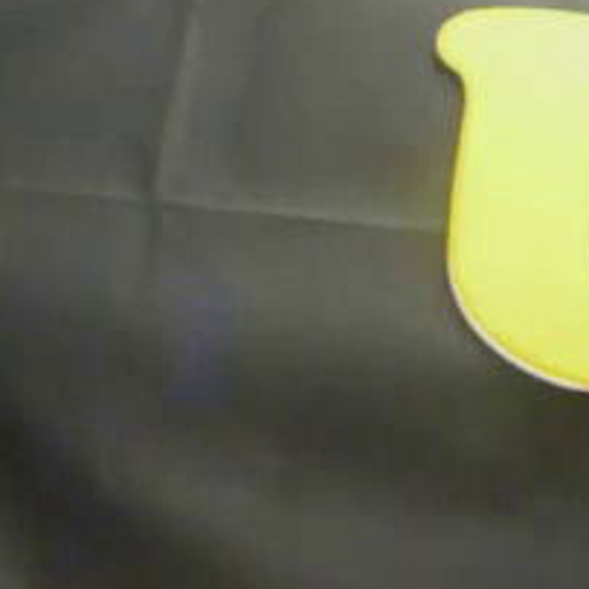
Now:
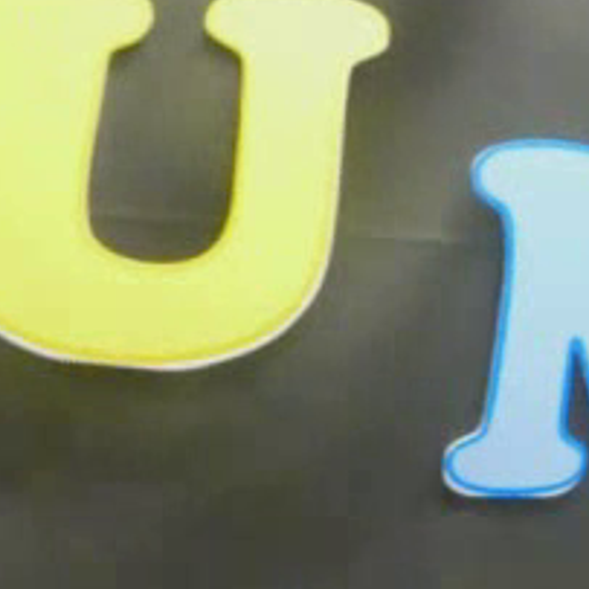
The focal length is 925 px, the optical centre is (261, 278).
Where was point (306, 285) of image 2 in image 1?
out of view
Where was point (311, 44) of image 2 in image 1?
out of view
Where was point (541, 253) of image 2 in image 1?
out of view
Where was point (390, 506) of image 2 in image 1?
out of view
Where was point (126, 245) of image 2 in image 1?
out of view
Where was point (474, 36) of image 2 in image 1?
out of view
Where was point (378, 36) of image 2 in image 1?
out of view
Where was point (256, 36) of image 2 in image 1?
out of view
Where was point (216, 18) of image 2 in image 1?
out of view
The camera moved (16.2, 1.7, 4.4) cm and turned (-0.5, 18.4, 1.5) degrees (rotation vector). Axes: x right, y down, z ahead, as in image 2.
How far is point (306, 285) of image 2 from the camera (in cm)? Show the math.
In image 1: out of view, so can't triangulate
Estimated depth ~ 67.1 cm
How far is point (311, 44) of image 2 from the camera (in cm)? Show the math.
In image 1: out of view, so can't triangulate
Estimated depth ~ 69.1 cm
